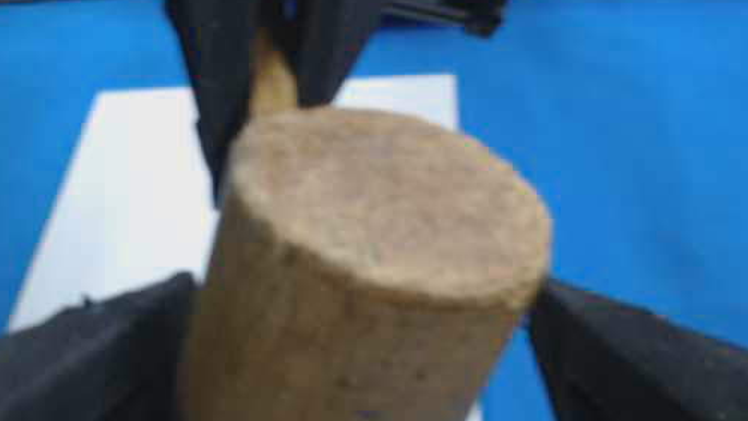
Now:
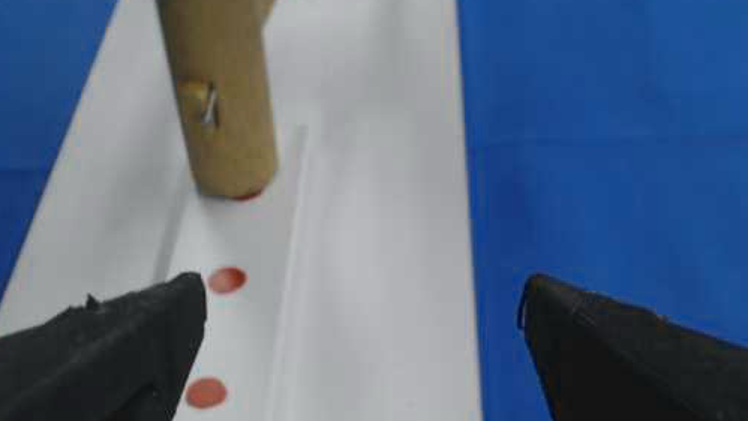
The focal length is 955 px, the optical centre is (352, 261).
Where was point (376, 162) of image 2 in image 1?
hidden
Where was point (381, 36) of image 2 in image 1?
hidden
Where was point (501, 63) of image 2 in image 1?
hidden
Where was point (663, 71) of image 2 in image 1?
[692, 228]
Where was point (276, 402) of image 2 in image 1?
out of view
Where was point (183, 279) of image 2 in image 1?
on the gripper
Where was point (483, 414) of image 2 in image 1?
out of view
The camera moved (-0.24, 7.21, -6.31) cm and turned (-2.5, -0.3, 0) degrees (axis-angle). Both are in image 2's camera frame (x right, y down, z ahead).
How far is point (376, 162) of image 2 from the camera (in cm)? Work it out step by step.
In image 1: hidden, so can't triangulate
Depth by eye ≈ 51.6 cm
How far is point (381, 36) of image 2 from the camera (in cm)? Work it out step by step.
In image 1: hidden, so can't triangulate
Depth by eye ≈ 59.7 cm
